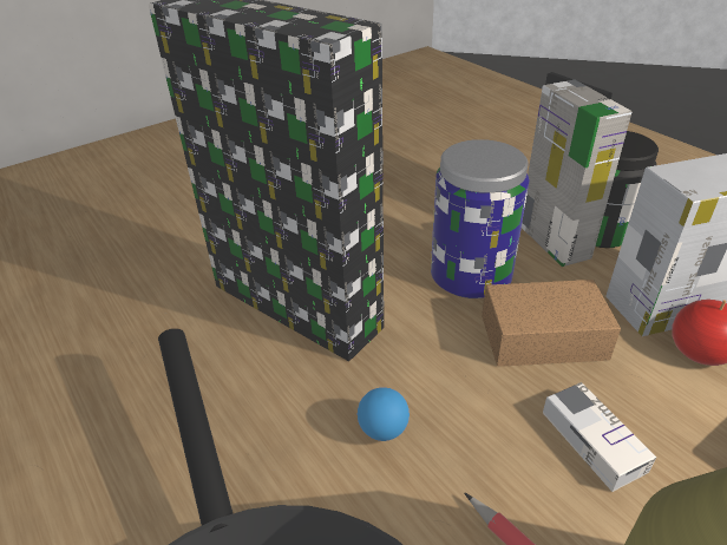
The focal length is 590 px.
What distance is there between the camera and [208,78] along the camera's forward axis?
0.47 m

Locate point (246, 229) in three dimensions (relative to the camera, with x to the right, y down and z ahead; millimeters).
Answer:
(-110, -40, 547)

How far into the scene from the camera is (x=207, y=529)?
386 mm

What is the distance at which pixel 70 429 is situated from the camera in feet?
1.66

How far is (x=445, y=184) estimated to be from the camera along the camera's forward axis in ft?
1.83

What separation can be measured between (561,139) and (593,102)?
4.7cm

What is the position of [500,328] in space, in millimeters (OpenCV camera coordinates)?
(123, 50, 527)

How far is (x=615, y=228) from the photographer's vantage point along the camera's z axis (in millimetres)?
659

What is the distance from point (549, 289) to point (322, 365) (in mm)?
229

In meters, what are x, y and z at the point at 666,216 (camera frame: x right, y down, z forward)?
(0.261, -0.048, 0.508)

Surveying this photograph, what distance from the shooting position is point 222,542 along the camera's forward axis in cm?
39.1

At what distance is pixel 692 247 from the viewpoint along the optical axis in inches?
20.04

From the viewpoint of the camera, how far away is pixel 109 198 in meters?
0.80

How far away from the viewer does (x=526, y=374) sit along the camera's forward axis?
53.9 cm

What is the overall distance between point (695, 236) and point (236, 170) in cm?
39.7
